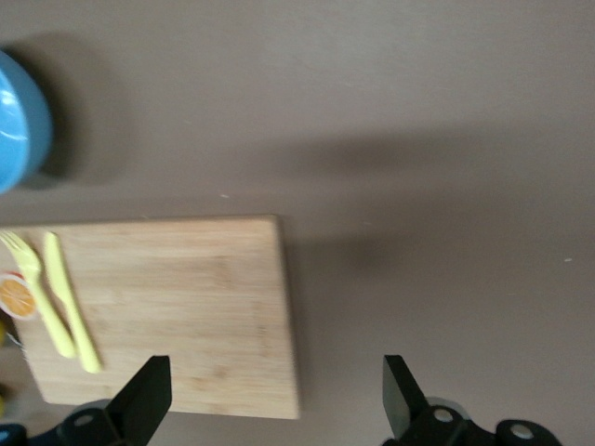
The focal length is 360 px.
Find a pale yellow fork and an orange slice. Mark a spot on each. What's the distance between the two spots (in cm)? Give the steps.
Pale yellow fork: pixel (25, 257), depth: about 37.1 cm
Orange slice: pixel (17, 302), depth: about 39.7 cm
Offset in the image plane: about 6.0 cm
Depth offset = 39.7 - 37.1 = 2.6 cm
Straight-line distance = sqrt(offset in the image plane^2 + depth offset^2) = sqrt(6.0^2 + 2.6^2) = 6.5 cm
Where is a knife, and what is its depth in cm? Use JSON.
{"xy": [54, 262], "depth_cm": 37.1}
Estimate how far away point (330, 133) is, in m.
0.30
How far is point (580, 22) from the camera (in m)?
0.25
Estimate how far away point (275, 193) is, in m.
0.33
